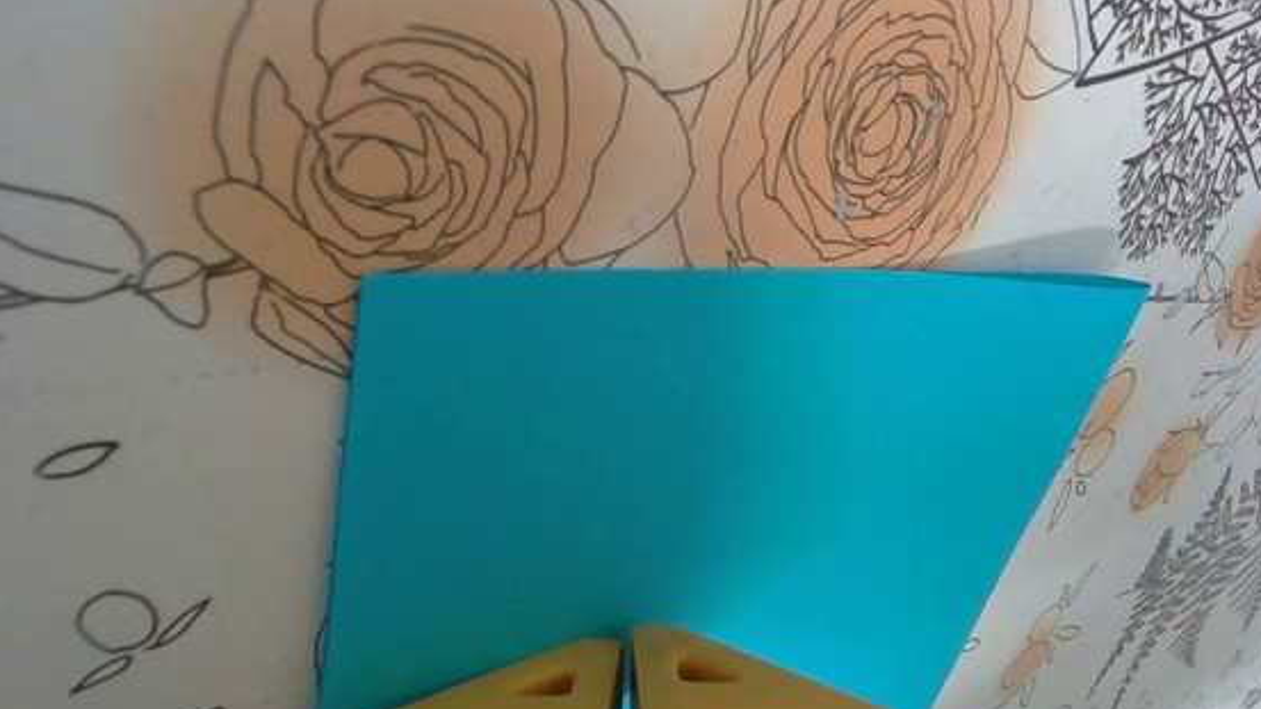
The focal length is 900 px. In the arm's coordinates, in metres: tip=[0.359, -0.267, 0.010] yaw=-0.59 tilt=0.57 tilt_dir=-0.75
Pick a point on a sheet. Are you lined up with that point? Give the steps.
Sheet: pixel (730, 466)
Spot straight below the gripper: (617, 665)
Offset right in the picture ≈ 0.011 m
Offset up in the picture ≈ 0.023 m
Picture right, in the arm's axes = (cos(yaw), sin(yaw)) = (cos(-0.59), sin(-0.59)) = (0.831, -0.556)
Picture up, in the arm's axes = (-sin(yaw), cos(yaw)) = (0.556, 0.831)
Move = offset right × picture right + offset up × picture up = 0.011 × (0.831, -0.556) + 0.023 × (0.556, 0.831) = (0.022, 0.013) m
Goal = tip + move = (0.359, -0.267) + (0.022, 0.013) = (0.381, -0.254) m
Distance to move = √(0.022² + 0.013²) = 0.026 m
Lined up (within 0.02 m)? 0.026 ≥ 0.02, so no
